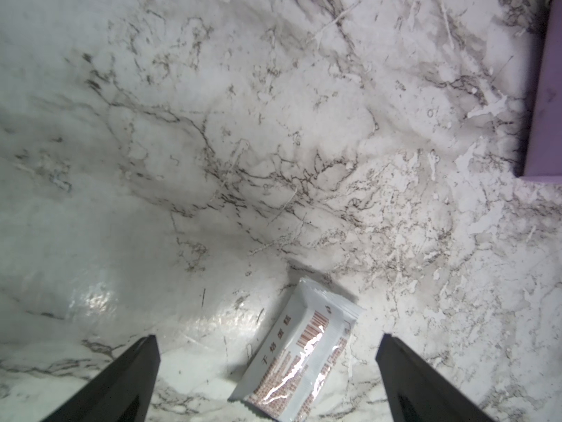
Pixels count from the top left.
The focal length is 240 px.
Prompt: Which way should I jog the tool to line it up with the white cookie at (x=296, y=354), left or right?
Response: right

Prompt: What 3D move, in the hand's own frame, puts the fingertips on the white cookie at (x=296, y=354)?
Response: 0.7 inches to the right / 1.3 inches down / 0.8 inches forward

